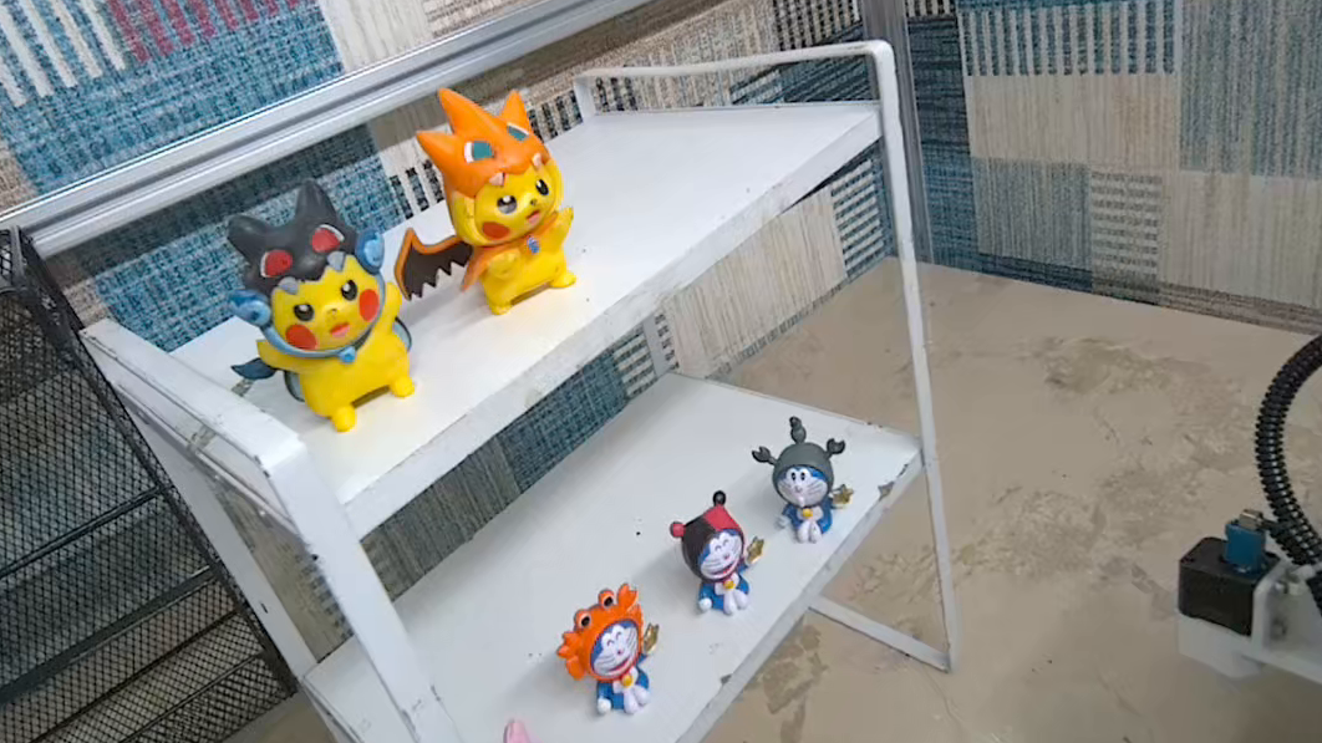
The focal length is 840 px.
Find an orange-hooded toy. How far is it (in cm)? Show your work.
Pixel: (498, 168)
Endpoints: (485, 290), (492, 112)
Apparent size = √((492 - 485)² + (290 - 112)²) = 178 px
Actual size ≈ 5.5 cm
Distance from the camera = focal length · actual size / apparent size = 840 · 5.5 / 178 = 26.0 cm
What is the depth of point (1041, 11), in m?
0.790
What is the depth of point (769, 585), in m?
0.396
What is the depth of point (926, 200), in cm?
101.0
